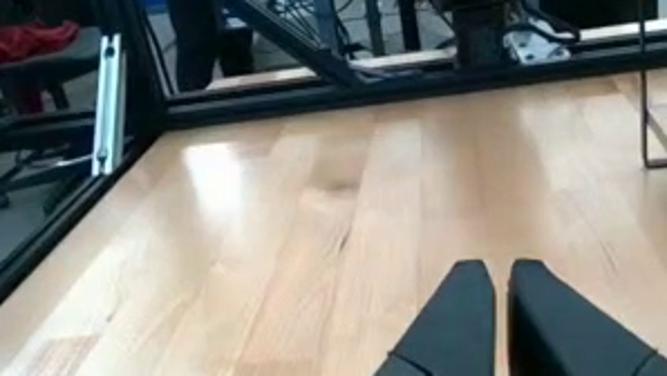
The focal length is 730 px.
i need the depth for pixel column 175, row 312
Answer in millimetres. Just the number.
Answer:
452
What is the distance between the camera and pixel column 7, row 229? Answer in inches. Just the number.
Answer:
24.6
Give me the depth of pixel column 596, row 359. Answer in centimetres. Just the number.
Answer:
7.1
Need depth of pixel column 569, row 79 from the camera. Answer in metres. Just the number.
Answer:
0.717
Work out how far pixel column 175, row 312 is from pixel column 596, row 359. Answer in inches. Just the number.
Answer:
15.9
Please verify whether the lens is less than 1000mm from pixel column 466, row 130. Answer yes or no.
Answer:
Yes
